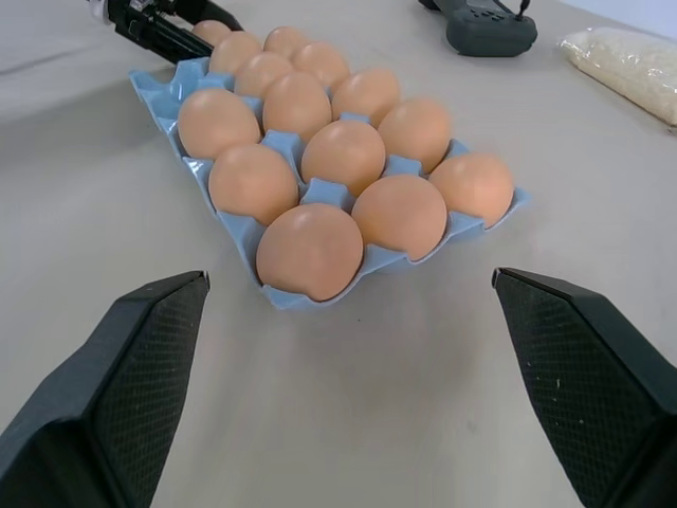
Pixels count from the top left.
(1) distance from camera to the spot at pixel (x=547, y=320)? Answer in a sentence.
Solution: The depth of the spot at pixel (x=547, y=320) is 3.0 inches.
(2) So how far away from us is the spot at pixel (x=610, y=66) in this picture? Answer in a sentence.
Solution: The camera is separated from the spot at pixel (x=610, y=66) by 10.4 inches.
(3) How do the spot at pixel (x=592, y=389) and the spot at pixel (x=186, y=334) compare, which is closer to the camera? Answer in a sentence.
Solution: Comparing how far the spot at pixel (x=592, y=389) and the spot at pixel (x=186, y=334) are from the camera, the nearer is the spot at pixel (x=592, y=389).
